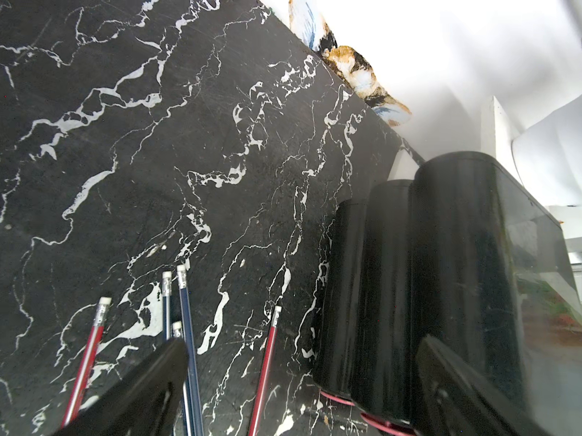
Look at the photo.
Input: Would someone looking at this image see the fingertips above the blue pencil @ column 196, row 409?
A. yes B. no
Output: A
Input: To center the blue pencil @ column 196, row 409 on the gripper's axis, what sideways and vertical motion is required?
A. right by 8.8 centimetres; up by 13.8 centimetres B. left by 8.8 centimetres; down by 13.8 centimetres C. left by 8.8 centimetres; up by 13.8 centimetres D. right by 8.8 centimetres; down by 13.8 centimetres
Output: B
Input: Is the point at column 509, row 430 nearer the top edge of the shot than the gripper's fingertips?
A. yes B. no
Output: B
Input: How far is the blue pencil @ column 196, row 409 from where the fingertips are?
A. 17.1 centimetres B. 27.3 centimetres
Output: A
